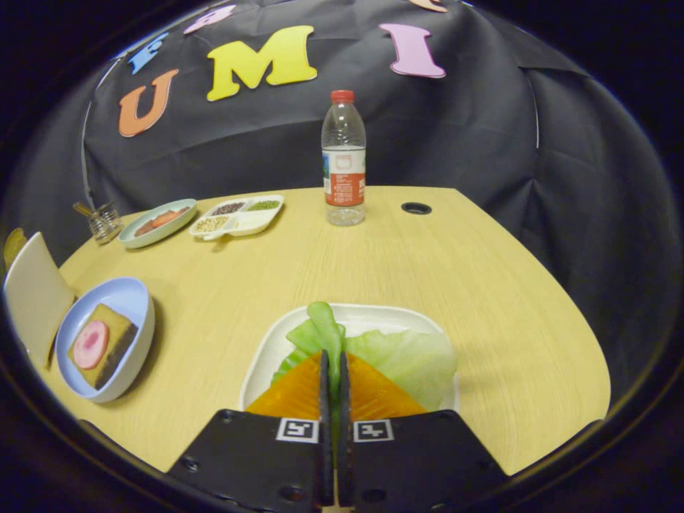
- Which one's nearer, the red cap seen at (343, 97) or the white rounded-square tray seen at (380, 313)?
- the white rounded-square tray
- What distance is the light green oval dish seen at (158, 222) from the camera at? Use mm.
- 401 mm
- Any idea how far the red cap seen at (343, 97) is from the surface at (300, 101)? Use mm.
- 385 mm
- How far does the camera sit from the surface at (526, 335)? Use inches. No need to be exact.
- 5 in
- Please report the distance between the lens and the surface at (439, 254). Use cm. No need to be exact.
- 26 cm
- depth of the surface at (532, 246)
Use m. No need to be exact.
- 0.58 m
